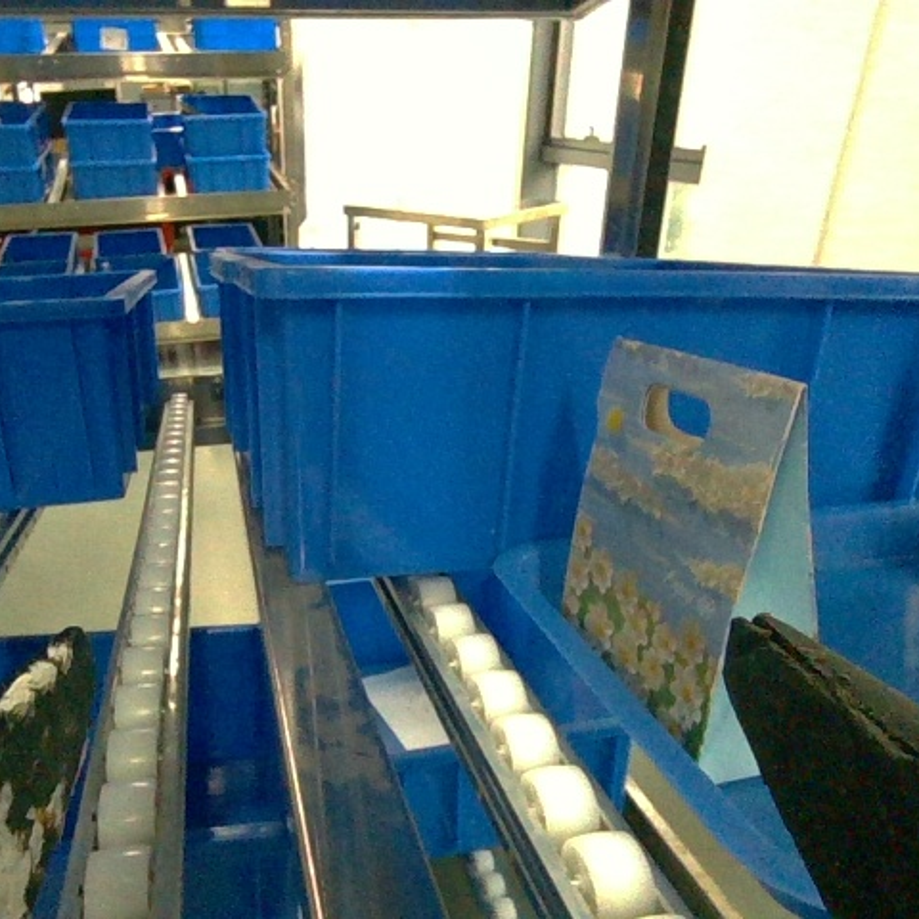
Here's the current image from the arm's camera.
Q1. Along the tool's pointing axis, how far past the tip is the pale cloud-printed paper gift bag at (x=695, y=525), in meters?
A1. 0.164

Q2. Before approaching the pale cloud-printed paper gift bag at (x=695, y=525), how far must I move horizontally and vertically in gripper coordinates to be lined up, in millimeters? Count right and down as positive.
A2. [124, 94]

